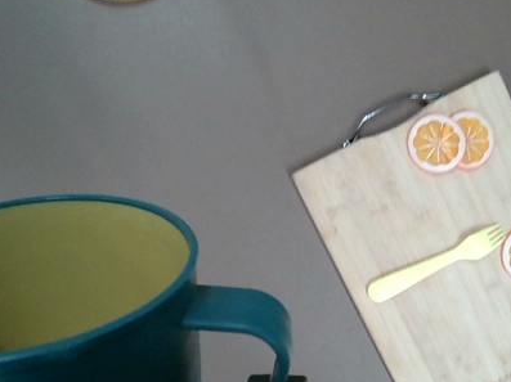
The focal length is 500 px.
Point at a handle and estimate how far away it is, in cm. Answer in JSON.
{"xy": [390, 284], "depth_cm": 50.6}
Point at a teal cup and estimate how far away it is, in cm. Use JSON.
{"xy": [50, 314], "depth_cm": 16.0}
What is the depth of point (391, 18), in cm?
50.0
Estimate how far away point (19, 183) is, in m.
0.466
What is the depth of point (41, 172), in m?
0.468
